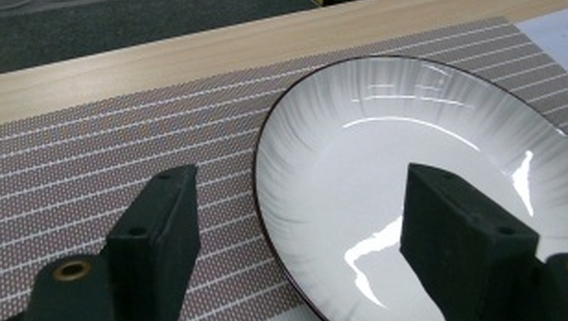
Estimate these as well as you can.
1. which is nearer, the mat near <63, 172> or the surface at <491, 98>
From the camera's viewpoint, the closer of the mat near <63, 172> and the surface at <491, 98> is the mat near <63, 172>.
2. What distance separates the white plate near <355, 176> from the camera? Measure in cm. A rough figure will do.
The white plate near <355, 176> sits 22 cm from the camera.
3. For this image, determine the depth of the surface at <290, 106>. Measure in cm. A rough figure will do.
Seen from the camera, the surface at <290, 106> lies at a depth of 21 cm.
